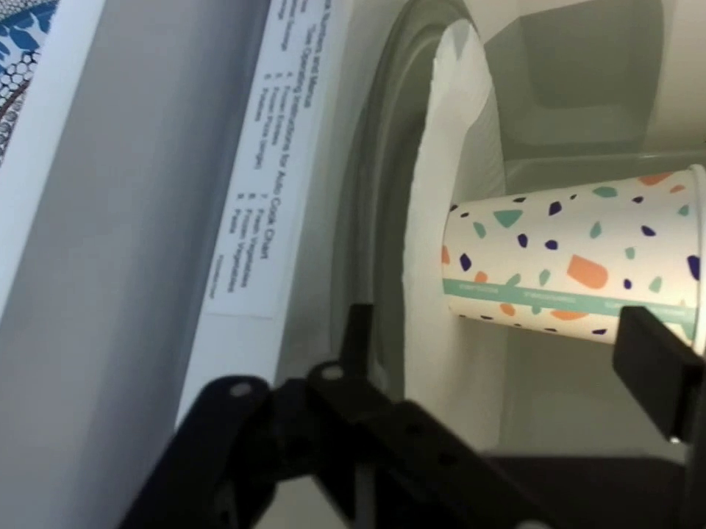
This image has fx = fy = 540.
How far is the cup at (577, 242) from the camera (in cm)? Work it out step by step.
Real size ~ 6.9 cm
Endpoints: (576, 337), (579, 186)
Size in the image = sqrt((579 - 576)**2 + (337 - 186)**2) = 151 px
Distance from the camera = focal length * real size / size in the image = 540 * 6.9 / 151 = 24.7 cm
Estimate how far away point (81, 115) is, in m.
0.143
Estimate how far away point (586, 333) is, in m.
0.243
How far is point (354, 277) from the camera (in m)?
0.188
